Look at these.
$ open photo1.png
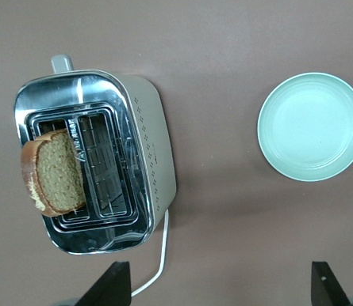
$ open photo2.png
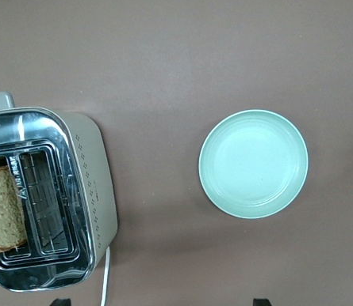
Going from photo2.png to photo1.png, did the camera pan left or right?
left

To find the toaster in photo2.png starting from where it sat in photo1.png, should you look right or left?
left

